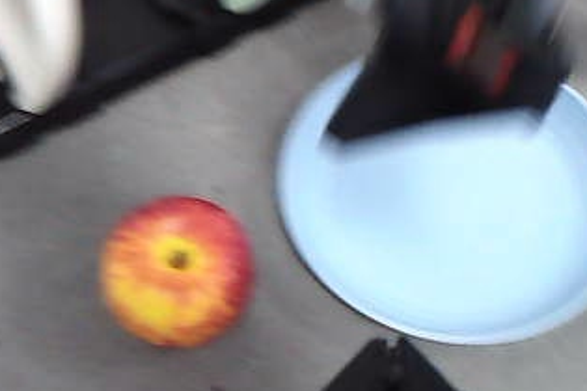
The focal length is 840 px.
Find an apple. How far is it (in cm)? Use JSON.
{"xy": [177, 267], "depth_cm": 41.3}
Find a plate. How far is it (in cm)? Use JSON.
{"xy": [479, 229], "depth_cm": 48.3}
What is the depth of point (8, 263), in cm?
47.1
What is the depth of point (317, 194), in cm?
49.1
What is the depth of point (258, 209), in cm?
49.2
